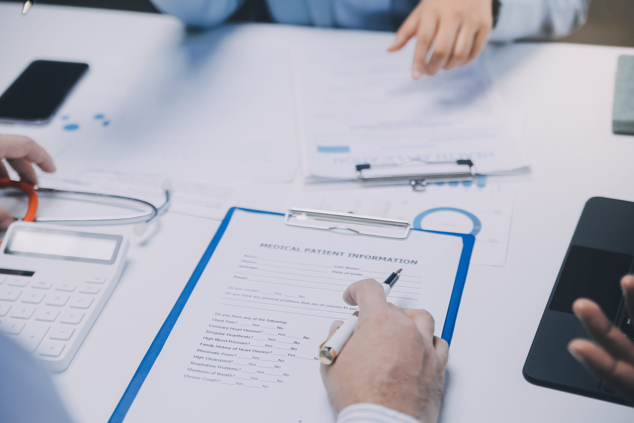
### Estimate the physical length of the calculator display screen from the picture.
Options: 44.2 cm | 10.0 cm | 21.0 cm
10.0 cm

### real length of the clipboard metal clip at x=347, y=222?
Options: 11.8 cm | 4.8 cm | 18.4 cm | 7.5 cm
11.8 cm

### Find which of the white pen at x=349, y=327 and the clipboard metal clip at x=347, y=222 lies farther from the camera.
Options: the white pen | the clipboard metal clip
the clipboard metal clip

